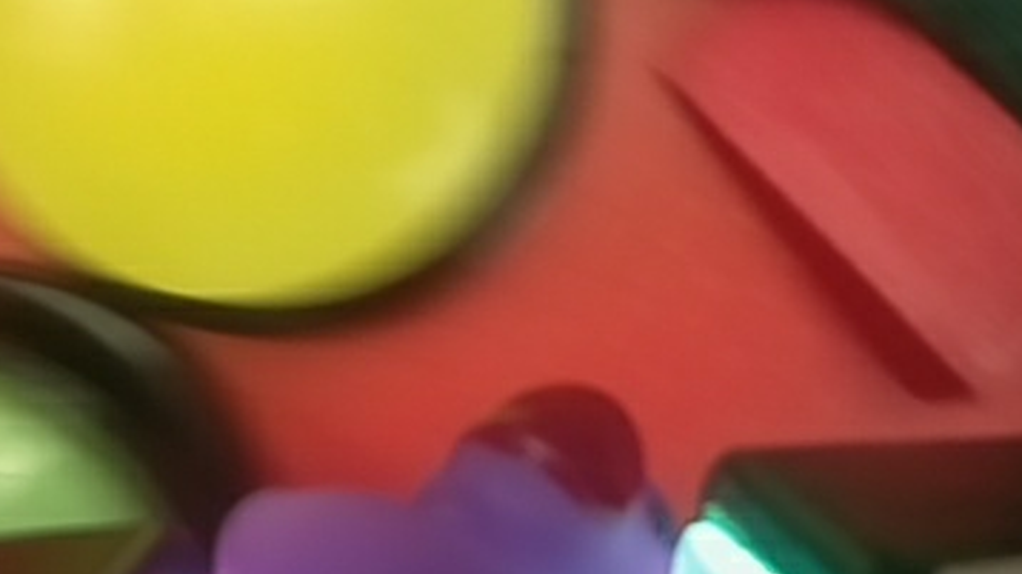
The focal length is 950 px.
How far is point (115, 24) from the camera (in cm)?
9.6
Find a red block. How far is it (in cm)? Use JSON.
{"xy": [963, 244], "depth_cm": 11.9}
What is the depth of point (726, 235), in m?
0.136
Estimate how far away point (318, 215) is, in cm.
10.2
